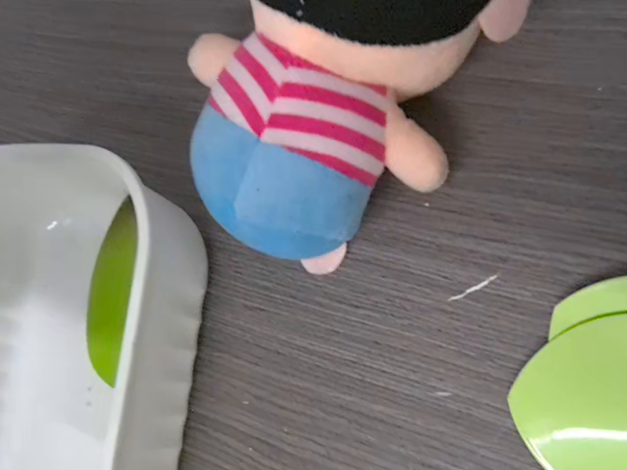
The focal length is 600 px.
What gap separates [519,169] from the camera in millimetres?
268

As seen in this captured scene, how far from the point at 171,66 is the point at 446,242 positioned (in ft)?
0.678

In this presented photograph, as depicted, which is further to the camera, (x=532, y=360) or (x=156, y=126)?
(x=156, y=126)

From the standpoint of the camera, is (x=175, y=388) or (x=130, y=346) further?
(x=175, y=388)

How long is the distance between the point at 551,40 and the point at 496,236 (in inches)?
3.40

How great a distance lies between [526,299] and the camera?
0.833 feet

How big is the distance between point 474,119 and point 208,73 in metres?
0.130

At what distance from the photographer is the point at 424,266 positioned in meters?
0.278

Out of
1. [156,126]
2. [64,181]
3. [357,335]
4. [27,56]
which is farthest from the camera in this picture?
[27,56]

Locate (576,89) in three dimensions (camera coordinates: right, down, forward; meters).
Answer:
(0.116, -0.058, 0.265)

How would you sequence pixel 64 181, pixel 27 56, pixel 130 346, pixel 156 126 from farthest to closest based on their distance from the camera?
pixel 27 56, pixel 156 126, pixel 64 181, pixel 130 346

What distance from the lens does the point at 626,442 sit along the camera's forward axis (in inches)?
8.33

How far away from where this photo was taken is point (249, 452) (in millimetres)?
299

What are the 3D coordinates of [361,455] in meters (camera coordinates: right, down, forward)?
(0.022, 0.097, 0.272)

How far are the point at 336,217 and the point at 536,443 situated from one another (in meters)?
0.119

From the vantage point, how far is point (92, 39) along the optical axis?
0.427 metres

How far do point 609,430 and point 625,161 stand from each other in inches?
4.11

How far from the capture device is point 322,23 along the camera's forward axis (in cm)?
24.5

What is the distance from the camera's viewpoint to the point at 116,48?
0.415 metres

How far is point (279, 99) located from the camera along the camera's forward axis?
24.9 centimetres

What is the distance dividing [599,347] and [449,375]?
64 millimetres

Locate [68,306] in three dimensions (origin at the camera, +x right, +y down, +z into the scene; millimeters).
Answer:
(-149, 43, 378)

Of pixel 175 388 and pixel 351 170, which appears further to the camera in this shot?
pixel 175 388
